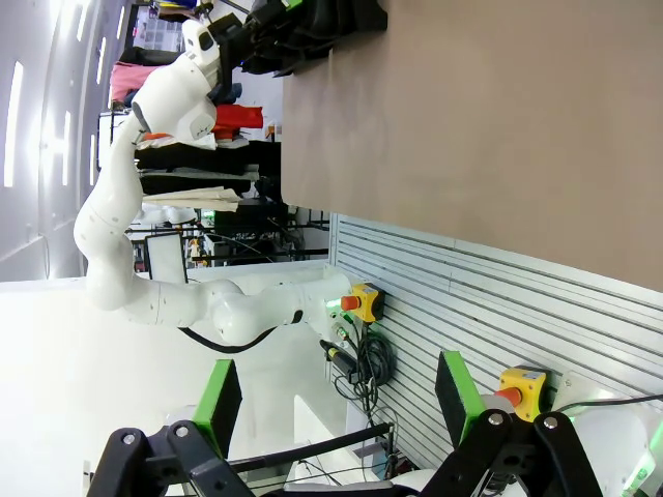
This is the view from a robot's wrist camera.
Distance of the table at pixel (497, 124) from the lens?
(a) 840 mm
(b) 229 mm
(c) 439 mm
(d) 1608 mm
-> (c)
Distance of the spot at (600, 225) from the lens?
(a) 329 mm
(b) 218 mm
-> (a)
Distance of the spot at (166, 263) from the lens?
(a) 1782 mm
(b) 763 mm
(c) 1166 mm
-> (c)
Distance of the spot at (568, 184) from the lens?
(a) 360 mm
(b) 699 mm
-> (a)
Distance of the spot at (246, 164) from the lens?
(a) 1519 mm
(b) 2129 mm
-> (b)
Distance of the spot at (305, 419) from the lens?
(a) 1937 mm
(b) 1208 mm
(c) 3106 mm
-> (b)
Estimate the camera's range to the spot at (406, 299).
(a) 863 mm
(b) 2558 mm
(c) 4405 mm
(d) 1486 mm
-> (a)
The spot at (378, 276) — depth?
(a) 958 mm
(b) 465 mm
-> (a)
